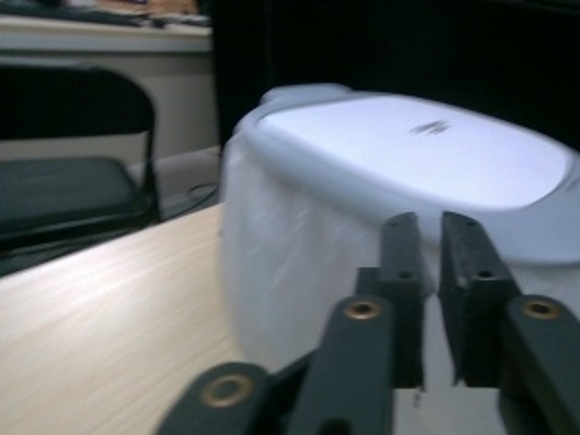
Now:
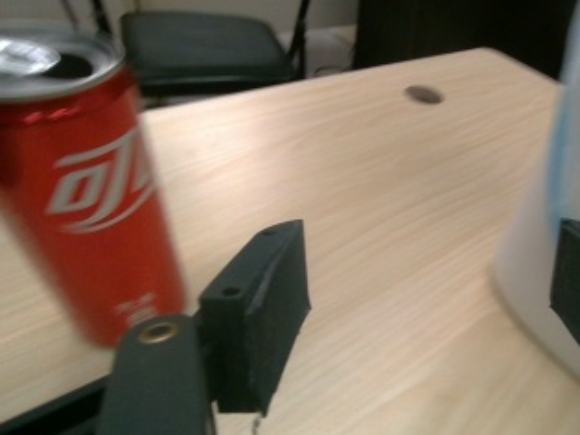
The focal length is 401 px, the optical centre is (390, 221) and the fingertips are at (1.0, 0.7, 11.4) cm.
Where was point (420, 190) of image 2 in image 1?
[227, 326]
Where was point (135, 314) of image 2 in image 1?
out of view
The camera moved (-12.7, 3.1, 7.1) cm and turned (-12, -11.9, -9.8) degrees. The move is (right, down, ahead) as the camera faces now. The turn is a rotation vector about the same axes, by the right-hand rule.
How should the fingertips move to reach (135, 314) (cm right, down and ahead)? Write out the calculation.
Same point in image 1: out of view, so can't triangulate
Depth by eye ~ 19.9 cm
Right of the camera = (x - centre x) * depth / focal length = (135 - 390) * 19.9 / 401 = -12.7 cm
Down from the camera = (y - centre y) * depth / focal length = (314 - 221) * 19.9 / 401 = 4.6 cm
From the fingertips = (right, down, depth) - fingertips = (-12.7, 4.6, 19.9) - (1.0, 0.7, 11.4) = (-13.7, 3.9, 8.5) cm
Between the fingers? no
